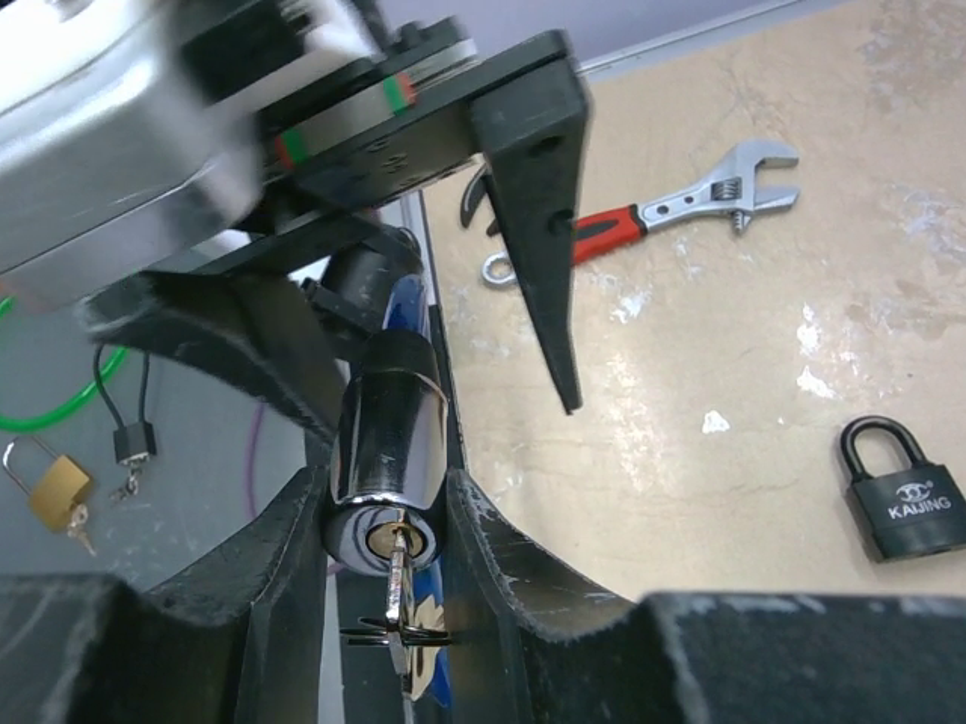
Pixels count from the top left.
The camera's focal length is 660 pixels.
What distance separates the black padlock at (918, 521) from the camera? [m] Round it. I'd say 0.38 m.
